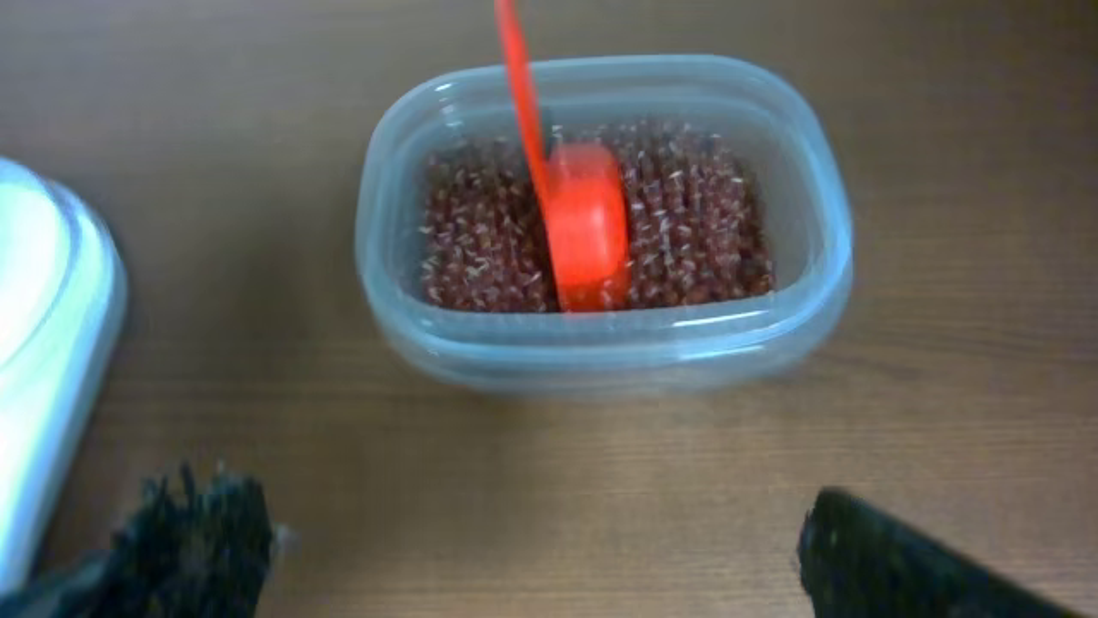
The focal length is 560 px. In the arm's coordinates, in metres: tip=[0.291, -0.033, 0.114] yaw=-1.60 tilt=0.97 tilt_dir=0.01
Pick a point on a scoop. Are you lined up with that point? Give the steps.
Scoop: at (577, 181)
Going straight down, the gripper lands at: (562, 580)
Gap right in the image ≈ 0.007 m
Gap up in the image ≈ 0.122 m
Image right, in the arm's axes = (cos(yaw), sin(yaw)) = (cos(-1.60), sin(-1.60)) = (-0.029, -1.000)
Image up, in the arm's axes = (-sin(yaw), cos(yaw)) = (1.000, -0.029)
Move = gap right × image right + gap up × image up = 0.007 × (-0.029, -1.000) + 0.122 × (1.000, -0.029) = (0.122, -0.011) m
New position = tip + move = (0.291, -0.033) + (0.122, -0.011) = (0.413, -0.044) m
Length of the move = √(0.122² + (-0.011)²) = 0.122 m
Lined up (within 0.02 m)? 0.122 ≥ 0.02, so no
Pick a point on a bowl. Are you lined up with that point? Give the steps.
Bowl: at (704, 345)
Going straight down, the gripper lands at: (562, 580)
Gap right in the image ≈ 0.044 m
Gap up in the image ≈ 0.058 m
Image right, in the arm's axes = (cos(yaw), sin(yaw)) = (cos(-1.60), sin(-1.60)) = (-0.029, -1.000)
Image up, in the arm's axes = (-sin(yaw), cos(yaw)) = (1.000, -0.029)
Move = gap right × image right + gap up × image up = 0.044 × (-0.029, -1.000) + 0.058 × (1.000, -0.029) = (0.057, -0.046) m
New position = tip + move = (0.291, -0.033) + (0.057, -0.046) = (0.348, -0.079) m
Length of the move = √(0.057² + (-0.046)²) = 0.073 m
Lined up (within 0.02 m)? 0.073 ≥ 0.02, so no
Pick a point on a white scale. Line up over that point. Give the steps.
White scale: at (62, 275)
Going straight down, the gripper lands at: (562, 580)
Gap right in the image ≈ -0.210 m
Gap up in the image ≈ 0.111 m
Image right, in the arm's axes = (cos(yaw), sin(yaw)) = (cos(-1.60), sin(-1.60)) = (-0.029, -1.000)
Image up, in the arm's axes = (-sin(yaw), cos(yaw)) = (1.000, -0.029)
Move = gap right × image right + gap up × image up = -0.210 × (-0.029, -1.000) + 0.111 × (1.000, -0.029) = (0.117, 0.207) m
New position = tip + move = (0.291, -0.033) + (0.117, 0.207) = (0.408, 0.174) m
Length of the move = √(0.117² + 0.207²) = 0.238 m
Lined up before the move (within 0.02 m)? 0.238 ≥ 0.02, so no
